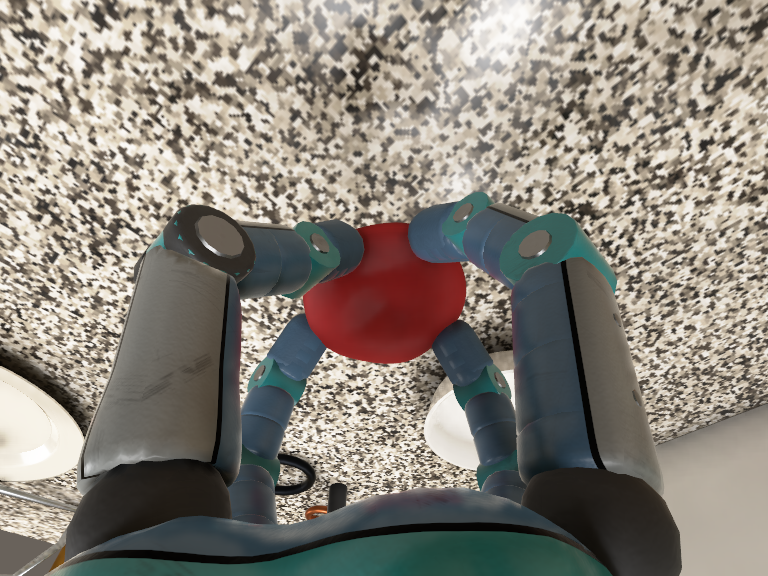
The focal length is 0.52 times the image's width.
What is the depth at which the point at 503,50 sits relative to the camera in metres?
0.231

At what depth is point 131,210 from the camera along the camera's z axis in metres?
0.293

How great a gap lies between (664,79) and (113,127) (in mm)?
335

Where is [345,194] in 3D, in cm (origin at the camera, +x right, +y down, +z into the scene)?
(-2.7, -6.5, 28.5)

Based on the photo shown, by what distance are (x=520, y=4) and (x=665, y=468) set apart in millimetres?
493

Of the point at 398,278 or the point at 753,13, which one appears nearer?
the point at 398,278

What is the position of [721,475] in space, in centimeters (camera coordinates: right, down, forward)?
(34.8, 19.3, 42.3)

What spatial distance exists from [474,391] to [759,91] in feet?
0.891

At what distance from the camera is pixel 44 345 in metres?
0.378

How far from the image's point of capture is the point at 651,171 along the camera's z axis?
10.83 inches

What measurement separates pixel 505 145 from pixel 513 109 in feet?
0.072

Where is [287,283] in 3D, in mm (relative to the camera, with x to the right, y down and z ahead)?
(-20, -1, 86)

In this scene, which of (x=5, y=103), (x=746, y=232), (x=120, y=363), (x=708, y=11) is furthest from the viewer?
(x=746, y=232)

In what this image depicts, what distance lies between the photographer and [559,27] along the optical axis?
22.4cm

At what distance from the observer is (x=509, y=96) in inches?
9.68

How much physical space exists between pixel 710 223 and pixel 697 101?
0.318 feet

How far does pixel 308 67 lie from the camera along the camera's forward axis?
0.775ft

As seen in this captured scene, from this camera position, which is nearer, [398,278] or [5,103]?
[398,278]

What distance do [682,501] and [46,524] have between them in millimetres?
851

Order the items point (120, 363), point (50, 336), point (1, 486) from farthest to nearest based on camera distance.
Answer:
point (1, 486) → point (50, 336) → point (120, 363)

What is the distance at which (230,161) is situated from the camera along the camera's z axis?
27.1cm

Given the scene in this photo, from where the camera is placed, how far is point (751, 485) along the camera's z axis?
0.403 metres

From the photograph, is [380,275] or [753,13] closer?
[380,275]
